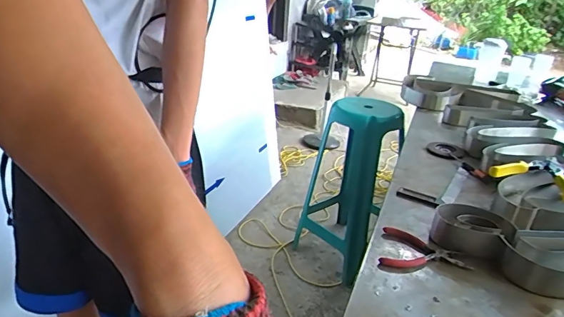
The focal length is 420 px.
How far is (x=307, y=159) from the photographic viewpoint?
2.827 meters

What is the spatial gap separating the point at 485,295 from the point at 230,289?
60.1cm

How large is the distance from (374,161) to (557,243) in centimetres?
96.9

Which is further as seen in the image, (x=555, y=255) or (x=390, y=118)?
(x=390, y=118)

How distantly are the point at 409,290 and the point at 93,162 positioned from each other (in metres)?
0.566

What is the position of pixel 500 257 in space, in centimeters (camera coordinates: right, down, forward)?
(36.4, 16.5, 70.0)

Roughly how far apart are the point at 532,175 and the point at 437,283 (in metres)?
0.499

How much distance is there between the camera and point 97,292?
2.760 ft

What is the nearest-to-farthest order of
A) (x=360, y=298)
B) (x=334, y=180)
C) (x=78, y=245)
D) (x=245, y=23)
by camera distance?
(x=360, y=298) < (x=78, y=245) < (x=245, y=23) < (x=334, y=180)

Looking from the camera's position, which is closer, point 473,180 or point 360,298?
point 360,298

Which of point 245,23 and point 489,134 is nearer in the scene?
point 489,134

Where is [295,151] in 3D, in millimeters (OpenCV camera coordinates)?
(94, -48, 2986)

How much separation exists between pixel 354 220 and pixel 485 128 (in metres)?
0.808

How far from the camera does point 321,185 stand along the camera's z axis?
264.1 cm

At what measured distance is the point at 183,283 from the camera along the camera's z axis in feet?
0.542

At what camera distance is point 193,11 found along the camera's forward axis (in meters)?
0.619

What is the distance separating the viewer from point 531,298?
2.154 feet

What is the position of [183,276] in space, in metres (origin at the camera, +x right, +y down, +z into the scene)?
(-0.039, 0.047, 0.166)

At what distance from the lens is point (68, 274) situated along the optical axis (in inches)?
33.02

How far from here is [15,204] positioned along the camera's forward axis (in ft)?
2.695

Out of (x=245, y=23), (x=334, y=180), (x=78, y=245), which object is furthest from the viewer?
(x=334, y=180)

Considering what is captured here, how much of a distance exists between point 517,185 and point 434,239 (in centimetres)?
37.8

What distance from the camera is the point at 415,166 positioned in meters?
1.131
